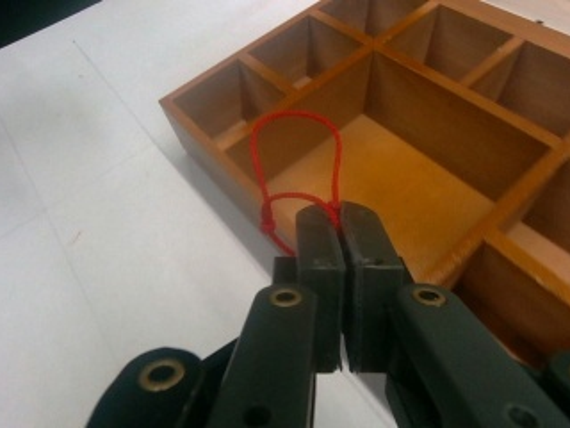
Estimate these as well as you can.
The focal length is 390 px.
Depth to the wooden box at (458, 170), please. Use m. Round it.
About 0.24 m.
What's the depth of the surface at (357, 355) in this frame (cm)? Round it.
About 8 cm.
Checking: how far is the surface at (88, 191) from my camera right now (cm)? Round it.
About 29 cm.
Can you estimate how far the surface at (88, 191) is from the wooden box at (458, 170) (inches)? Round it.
About 10 in.
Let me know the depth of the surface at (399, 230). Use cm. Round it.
About 23 cm.
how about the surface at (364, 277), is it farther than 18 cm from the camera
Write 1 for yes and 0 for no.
0
